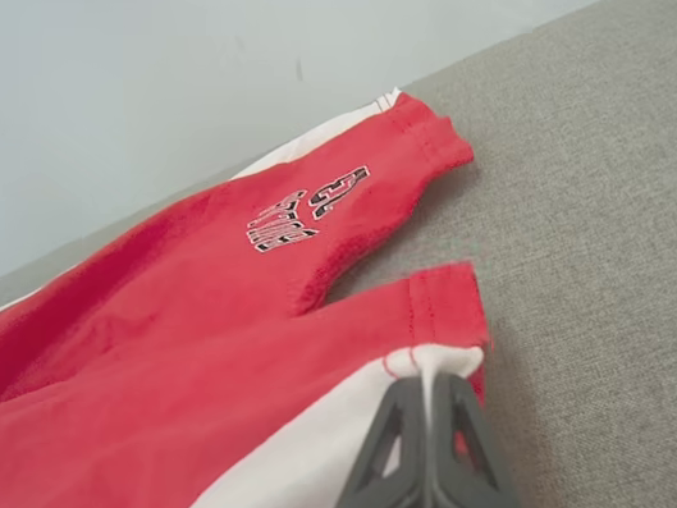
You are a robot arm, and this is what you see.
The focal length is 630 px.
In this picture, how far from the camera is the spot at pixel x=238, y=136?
About 64.4 centimeters
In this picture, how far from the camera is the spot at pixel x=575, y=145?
About 25.2 centimeters
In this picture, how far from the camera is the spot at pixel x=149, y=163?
About 67.0 centimeters
